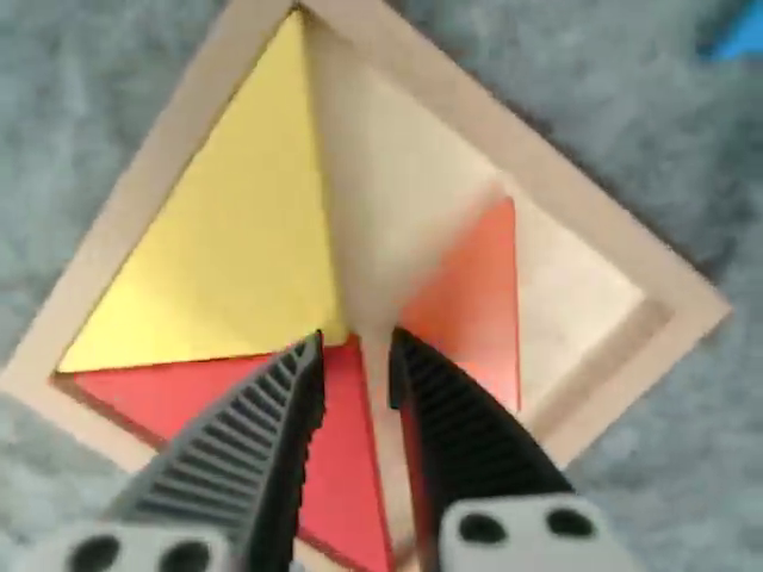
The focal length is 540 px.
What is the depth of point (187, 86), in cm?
10.5
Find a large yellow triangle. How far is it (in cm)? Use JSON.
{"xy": [229, 274], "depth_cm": 11.6}
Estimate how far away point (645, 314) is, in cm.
12.2
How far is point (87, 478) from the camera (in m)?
0.15
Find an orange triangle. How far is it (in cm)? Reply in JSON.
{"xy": [465, 315], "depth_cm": 12.4}
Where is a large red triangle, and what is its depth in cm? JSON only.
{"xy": [152, 399], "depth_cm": 13.0}
